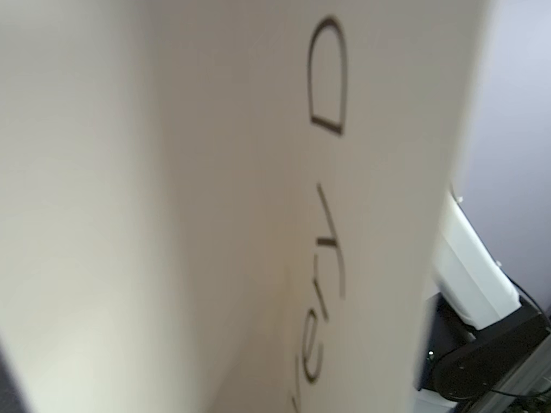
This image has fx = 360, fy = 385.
- depth to the spot at (499, 409) (cm): 78.2
- depth to the spot at (507, 107) (cm): 67.8
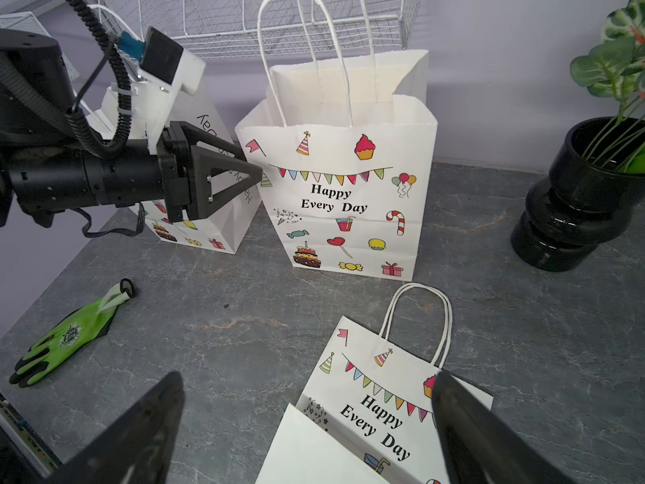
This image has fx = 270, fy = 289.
- depth to the green glove at (70, 334) (cm): 49.2
- depth to the spot at (583, 433) (cm): 32.8
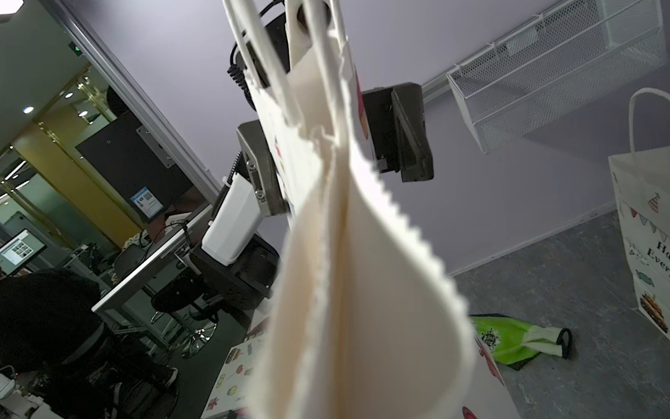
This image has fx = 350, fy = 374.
- depth to the spot at (417, 47) (cm): 65.0
- depth to the spot at (161, 101) (cm): 76.6
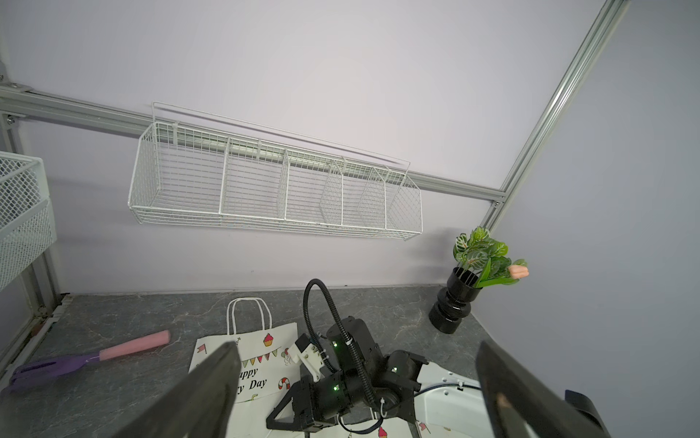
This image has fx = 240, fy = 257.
- depth to the pink-handled purple brush at (94, 358) (cm): 44.0
- depth to the spot at (157, 128) (cm): 46.4
